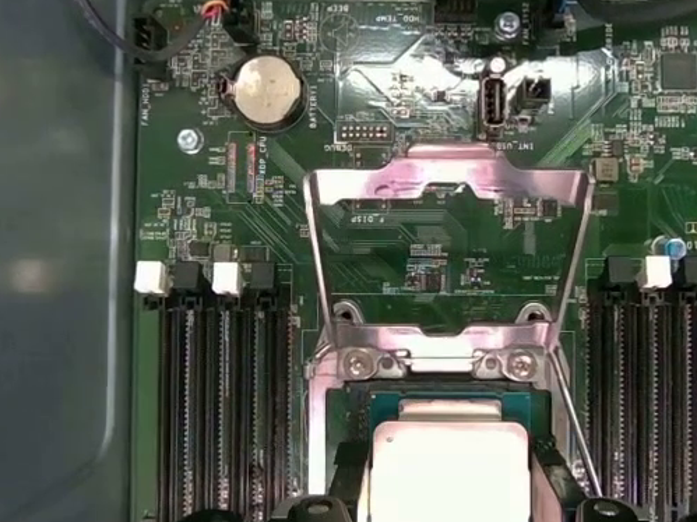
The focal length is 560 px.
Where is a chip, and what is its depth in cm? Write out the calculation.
Pixel: (679, 69)
Edges: (679, 52), (679, 90)
Apparent span = 90 − 52 = 38 px
Actual span ≈ 1.1 cm
Depth = focal length × actual span / apparent span = 560 × 1.1 / 38 = 16.2 cm
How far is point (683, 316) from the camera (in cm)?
15.8
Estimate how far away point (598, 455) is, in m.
0.160
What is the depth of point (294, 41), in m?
0.166
